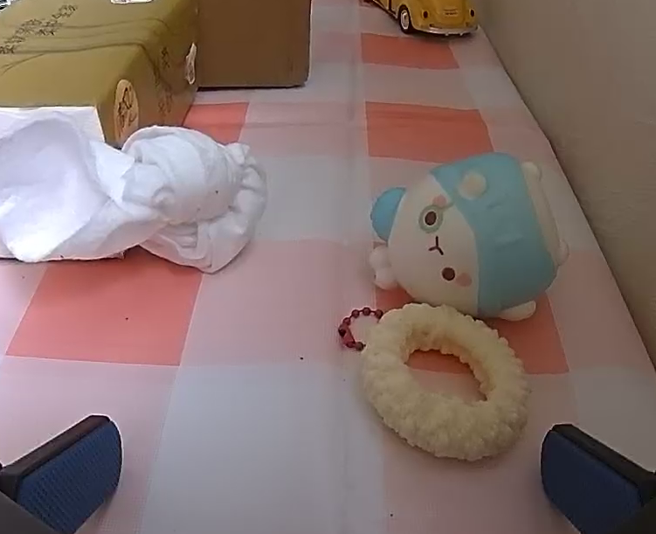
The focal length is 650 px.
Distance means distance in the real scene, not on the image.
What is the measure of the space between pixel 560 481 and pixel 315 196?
147 mm

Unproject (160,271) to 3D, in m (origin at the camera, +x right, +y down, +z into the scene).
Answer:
(-0.055, 0.001, 0.209)

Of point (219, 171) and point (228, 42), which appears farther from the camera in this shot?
point (228, 42)

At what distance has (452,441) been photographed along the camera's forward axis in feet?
0.488

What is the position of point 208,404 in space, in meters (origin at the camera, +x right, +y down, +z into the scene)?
(-0.031, 0.036, 0.165)

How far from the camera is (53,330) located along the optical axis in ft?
0.610

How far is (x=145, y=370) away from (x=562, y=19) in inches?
9.35

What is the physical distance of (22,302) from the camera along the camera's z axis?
0.195m

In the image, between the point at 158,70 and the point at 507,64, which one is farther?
the point at 507,64

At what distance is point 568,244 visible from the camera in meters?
0.225

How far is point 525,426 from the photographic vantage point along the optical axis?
15.7cm

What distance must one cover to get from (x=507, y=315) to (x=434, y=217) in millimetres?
37

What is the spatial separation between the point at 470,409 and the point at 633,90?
0.447ft

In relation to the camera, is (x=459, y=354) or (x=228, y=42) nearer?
(x=459, y=354)

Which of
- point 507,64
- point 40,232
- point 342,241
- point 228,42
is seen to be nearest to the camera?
point 40,232

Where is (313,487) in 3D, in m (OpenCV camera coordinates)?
(-0.004, 0.051, 0.146)

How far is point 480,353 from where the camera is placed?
0.166 meters

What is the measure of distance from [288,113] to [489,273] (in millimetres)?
163

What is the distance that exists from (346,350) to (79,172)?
0.088 meters

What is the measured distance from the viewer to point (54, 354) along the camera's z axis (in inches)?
7.03

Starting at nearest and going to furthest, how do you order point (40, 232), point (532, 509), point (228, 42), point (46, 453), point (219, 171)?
1. point (46, 453)
2. point (532, 509)
3. point (40, 232)
4. point (219, 171)
5. point (228, 42)

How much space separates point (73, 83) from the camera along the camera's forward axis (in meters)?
0.187

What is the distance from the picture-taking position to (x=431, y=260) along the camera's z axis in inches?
6.78
